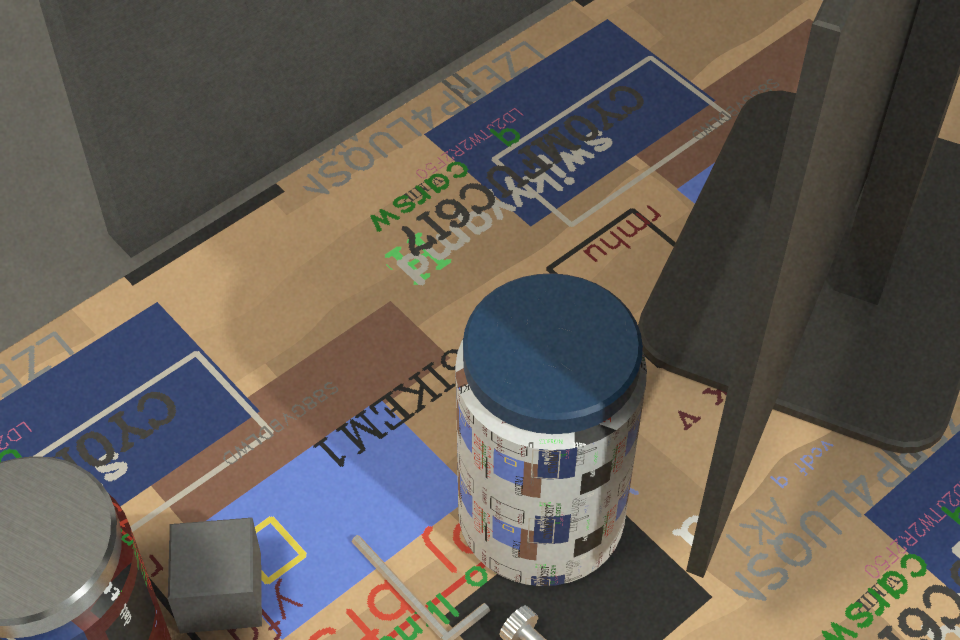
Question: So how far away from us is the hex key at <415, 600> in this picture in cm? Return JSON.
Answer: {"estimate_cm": 75.2}

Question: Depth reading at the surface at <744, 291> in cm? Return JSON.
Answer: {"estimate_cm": 85.7}

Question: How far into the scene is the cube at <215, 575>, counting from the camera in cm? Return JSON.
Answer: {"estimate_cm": 72.2}

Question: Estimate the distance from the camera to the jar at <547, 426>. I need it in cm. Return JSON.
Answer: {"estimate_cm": 64.7}

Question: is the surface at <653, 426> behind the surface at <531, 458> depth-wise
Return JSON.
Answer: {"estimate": true}

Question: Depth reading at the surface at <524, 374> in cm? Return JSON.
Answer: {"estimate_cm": 65.4}

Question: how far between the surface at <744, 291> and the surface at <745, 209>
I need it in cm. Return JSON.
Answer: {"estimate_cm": 5.9}

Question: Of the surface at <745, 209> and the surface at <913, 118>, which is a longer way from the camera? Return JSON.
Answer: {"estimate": "surface at <745, 209>"}

